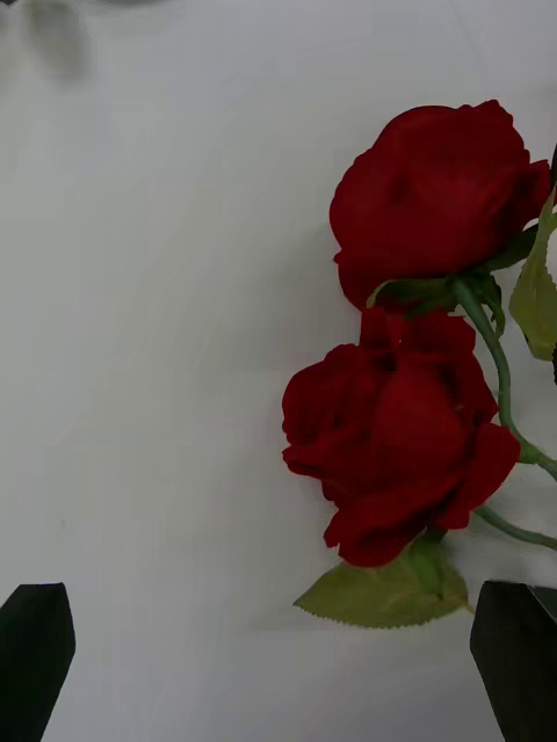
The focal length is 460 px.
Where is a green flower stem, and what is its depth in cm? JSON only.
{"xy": [492, 516], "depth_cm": 20.0}
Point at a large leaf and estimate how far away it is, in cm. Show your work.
Pixel: (403, 591)
Edges: (304, 609), (461, 577)
Span in pixels = sqrt((461 - 304)^2 + (609 - 577)^2) = 160 px
Real span ≈ 6.7 cm
Depth = focal length * real span / span in pixels = 460 * 6.7 / 160 = 19.3 cm
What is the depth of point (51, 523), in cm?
19.8
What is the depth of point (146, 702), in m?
0.186
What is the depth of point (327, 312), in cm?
21.8
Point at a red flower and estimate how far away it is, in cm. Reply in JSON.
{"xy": [399, 431], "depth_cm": 14.2}
